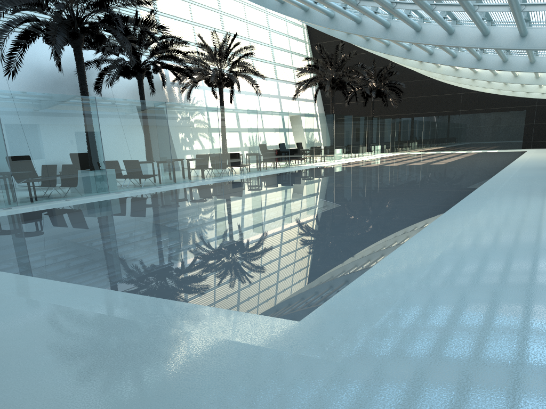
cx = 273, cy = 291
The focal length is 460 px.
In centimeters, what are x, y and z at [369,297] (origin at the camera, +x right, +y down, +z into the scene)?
(80, 5, 388)

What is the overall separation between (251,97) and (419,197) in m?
24.4

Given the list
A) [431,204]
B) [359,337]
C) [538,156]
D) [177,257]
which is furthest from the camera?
[538,156]

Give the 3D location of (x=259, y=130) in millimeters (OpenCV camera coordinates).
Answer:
(-570, -7014, 20266)

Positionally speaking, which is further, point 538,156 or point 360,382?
point 538,156

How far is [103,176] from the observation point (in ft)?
44.0

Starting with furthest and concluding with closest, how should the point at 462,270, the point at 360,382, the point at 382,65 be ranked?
the point at 382,65
the point at 462,270
the point at 360,382

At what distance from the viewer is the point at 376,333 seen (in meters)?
3.09

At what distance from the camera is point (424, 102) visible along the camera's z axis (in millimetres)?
36948

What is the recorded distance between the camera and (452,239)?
5.83m

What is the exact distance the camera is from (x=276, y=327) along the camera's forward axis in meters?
3.36

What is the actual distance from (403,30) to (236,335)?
14208 mm

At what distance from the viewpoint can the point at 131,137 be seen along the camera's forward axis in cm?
1415

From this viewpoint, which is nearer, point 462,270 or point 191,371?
point 191,371

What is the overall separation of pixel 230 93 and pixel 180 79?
217 inches

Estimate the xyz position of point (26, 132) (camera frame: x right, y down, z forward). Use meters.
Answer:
(-6.00, -3.87, 11.32)

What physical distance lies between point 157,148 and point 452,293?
13306 mm

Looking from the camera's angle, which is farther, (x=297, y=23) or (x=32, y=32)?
(x=297, y=23)

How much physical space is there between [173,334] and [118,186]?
1194 cm

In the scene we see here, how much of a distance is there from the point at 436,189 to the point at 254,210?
510 centimetres

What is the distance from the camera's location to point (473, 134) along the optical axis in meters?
34.7

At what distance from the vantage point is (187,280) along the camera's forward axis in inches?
183

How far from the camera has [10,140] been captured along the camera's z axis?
1102 centimetres
